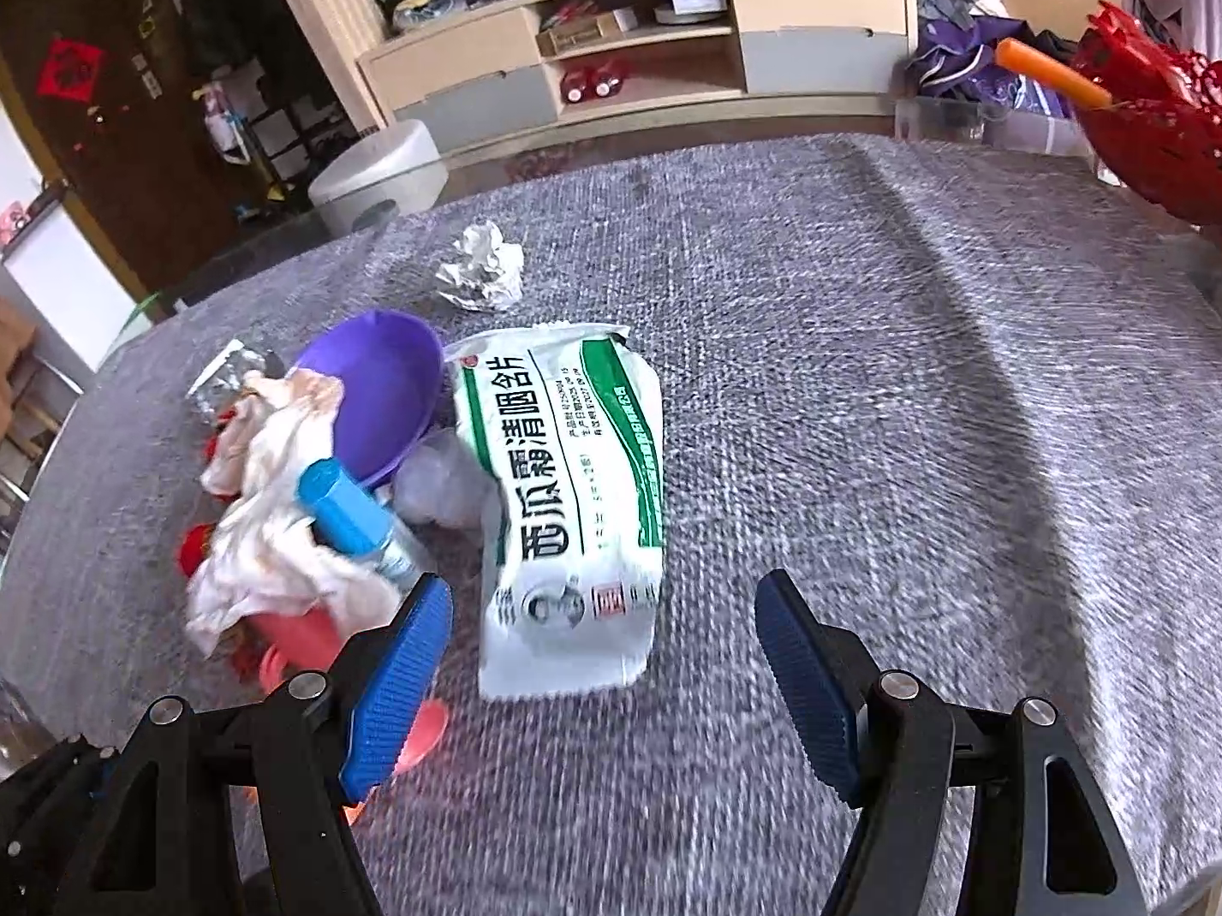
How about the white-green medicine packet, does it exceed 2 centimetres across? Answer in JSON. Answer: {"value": true}
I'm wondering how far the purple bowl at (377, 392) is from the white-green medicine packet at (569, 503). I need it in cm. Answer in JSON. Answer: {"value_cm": 10.1}
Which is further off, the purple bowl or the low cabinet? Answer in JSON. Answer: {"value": "low cabinet"}
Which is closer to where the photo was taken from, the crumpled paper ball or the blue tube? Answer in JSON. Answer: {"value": "blue tube"}
